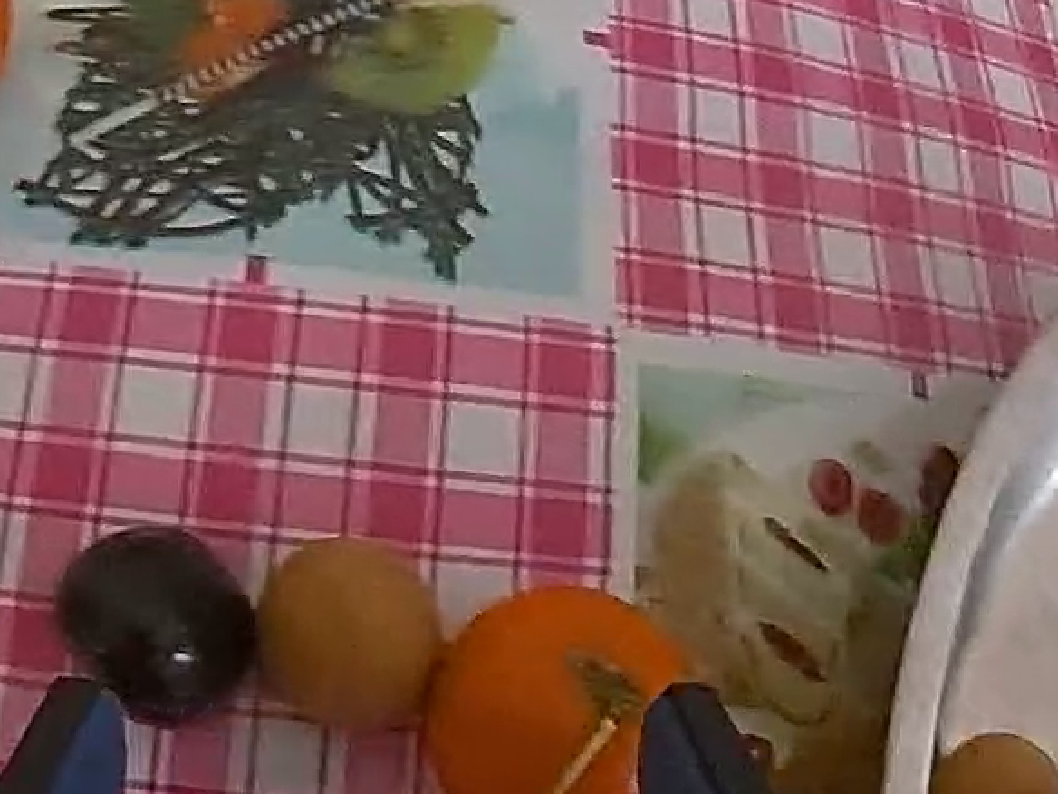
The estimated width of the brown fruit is 2.5 cm.
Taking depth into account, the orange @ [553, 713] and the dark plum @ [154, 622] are 5.3 cm apart.
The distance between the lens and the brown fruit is 14.6 cm.
